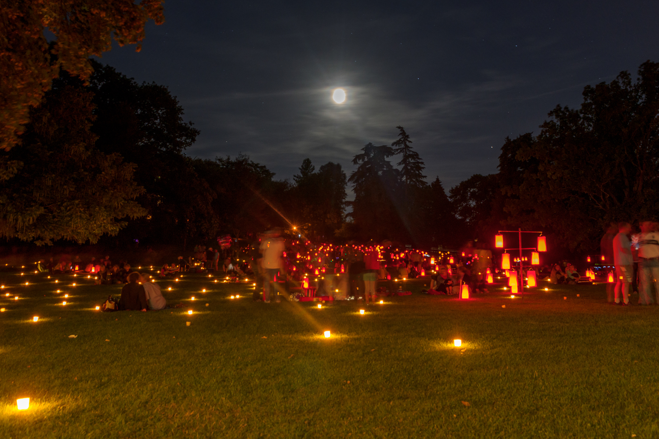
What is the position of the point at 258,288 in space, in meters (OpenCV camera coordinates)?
(-2.23, 2.16, 16.36)

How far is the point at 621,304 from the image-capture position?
45.2 feet

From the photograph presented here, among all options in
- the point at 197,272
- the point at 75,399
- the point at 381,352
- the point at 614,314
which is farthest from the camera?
the point at 197,272

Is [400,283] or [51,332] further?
[400,283]

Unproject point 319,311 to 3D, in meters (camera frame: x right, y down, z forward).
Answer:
(-0.26, 2.29, 13.10)

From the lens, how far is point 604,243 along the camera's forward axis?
14539 millimetres

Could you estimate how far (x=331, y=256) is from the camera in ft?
123

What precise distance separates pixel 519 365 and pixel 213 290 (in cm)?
1526

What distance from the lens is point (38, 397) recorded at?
5.19 meters

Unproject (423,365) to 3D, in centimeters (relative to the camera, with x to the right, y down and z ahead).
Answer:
(115, 179, 638)

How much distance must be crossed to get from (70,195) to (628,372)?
73.3 feet

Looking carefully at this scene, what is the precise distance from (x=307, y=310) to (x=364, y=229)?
188ft

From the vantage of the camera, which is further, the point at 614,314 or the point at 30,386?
the point at 614,314

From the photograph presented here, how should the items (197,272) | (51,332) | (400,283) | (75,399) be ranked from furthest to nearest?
1. (197,272)
2. (400,283)
3. (51,332)
4. (75,399)

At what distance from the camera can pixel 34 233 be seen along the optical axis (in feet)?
71.1

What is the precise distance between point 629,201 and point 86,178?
86.9 ft

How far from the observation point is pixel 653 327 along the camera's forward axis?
925cm

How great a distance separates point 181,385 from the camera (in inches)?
223

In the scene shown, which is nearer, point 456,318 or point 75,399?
point 75,399

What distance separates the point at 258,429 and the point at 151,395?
1.56 metres

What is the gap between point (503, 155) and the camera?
155 feet

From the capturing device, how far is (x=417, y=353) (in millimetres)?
7195

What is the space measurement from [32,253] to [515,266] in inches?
1429
